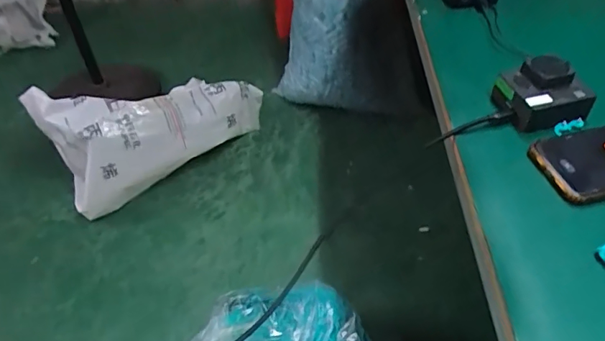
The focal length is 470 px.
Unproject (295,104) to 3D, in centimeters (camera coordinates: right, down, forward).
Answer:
(-2.6, -25.4, 179.9)

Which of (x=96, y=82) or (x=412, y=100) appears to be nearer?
(x=412, y=100)

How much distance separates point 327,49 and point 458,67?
963 millimetres

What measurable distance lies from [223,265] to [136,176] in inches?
18.32

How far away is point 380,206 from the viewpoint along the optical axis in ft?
4.778

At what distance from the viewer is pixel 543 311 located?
366mm

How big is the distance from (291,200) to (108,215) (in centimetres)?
60.0

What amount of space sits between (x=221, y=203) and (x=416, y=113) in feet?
2.346

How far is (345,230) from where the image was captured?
4.759 ft

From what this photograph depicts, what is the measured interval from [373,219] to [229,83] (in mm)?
709

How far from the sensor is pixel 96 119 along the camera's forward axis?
1418mm

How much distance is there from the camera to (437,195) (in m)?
1.381

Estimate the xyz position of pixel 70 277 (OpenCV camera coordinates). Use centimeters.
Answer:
(-70.6, 32.4, 141.5)

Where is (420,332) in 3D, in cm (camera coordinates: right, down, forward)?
(26.6, 36.4, 104.8)

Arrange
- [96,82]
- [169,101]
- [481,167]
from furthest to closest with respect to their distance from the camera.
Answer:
1. [96,82]
2. [169,101]
3. [481,167]

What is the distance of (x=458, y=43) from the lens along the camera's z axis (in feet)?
1.994

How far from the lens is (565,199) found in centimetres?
43.1

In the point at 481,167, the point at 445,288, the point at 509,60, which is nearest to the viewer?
the point at 481,167

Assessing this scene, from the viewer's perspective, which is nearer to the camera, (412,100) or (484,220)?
(484,220)

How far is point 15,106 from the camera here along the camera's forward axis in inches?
74.62

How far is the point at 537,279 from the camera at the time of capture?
384mm

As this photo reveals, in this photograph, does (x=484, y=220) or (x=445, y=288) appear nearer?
(x=484, y=220)

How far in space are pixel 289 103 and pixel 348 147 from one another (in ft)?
1.017
